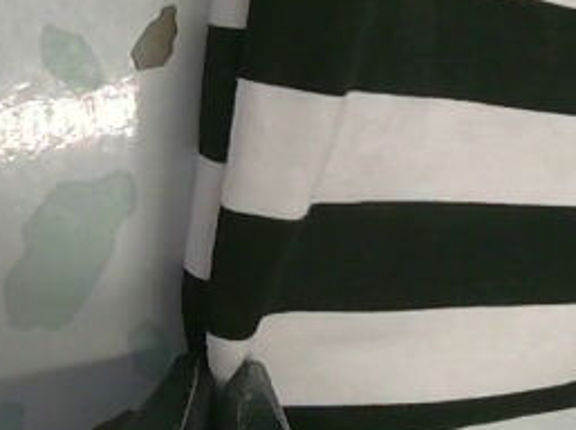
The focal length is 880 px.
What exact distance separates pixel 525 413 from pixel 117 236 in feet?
0.375

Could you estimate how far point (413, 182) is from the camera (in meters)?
0.160

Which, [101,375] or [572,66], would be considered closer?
[101,375]

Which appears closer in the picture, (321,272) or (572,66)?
(321,272)

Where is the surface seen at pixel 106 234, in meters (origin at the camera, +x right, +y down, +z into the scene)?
(-0.028, 0.003, 0.134)

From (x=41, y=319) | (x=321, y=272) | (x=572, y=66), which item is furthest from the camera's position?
(x=572, y=66)

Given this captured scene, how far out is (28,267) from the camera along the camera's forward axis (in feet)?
0.422

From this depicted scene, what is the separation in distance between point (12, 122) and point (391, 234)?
7.1 cm

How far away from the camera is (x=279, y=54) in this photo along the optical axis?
0.419 feet

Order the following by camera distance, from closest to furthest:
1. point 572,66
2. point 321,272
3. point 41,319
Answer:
point 41,319 → point 321,272 → point 572,66

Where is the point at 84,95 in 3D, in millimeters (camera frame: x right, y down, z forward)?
(-29, -17, 126)

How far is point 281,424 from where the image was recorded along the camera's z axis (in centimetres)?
10.9

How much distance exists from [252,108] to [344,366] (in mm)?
57

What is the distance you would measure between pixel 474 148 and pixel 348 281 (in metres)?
0.035

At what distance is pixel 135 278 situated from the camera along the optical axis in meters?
0.140

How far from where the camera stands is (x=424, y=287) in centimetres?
16.7

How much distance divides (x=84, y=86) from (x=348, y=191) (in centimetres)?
5.0

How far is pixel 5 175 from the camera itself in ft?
0.402

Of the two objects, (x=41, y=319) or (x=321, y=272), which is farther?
(x=321, y=272)

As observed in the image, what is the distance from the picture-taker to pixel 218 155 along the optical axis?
0.443ft

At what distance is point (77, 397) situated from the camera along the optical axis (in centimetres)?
14.0

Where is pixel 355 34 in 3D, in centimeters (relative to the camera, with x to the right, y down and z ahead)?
(1.0, -2.7, 13.1)
